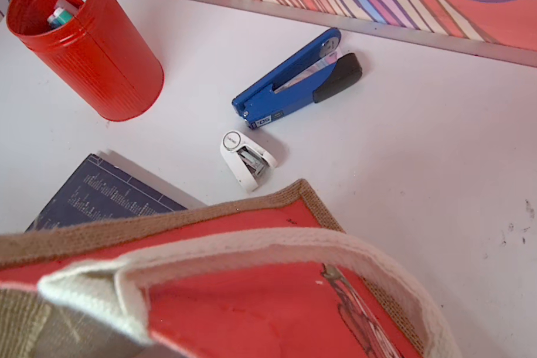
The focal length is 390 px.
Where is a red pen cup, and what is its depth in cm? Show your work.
Location: (95, 50)
Opposite edges: (52, 69), (126, 15)
Size in pixels = √((126 − 52)² + (69 − 15)²) = 92 px
True size ≈ 9.8 cm
Depth = focal length × true size ÷ size in pixels = 390 × 9.8 ÷ 92 = 41.5 cm
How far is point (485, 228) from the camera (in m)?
0.384
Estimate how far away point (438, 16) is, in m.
0.487
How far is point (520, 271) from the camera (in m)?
0.363
